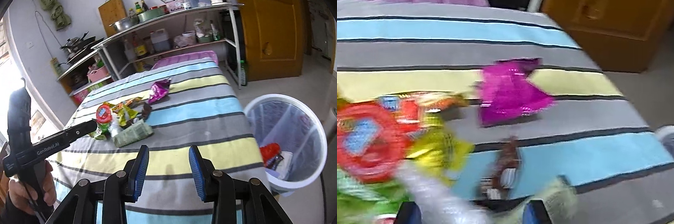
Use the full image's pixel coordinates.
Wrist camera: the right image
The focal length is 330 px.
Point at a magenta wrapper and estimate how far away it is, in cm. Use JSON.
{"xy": [510, 92], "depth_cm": 27.2}
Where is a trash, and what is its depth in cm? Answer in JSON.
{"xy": [389, 169], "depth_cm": 18.5}
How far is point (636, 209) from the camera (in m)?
0.236
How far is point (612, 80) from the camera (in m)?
1.482
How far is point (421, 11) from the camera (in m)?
0.394
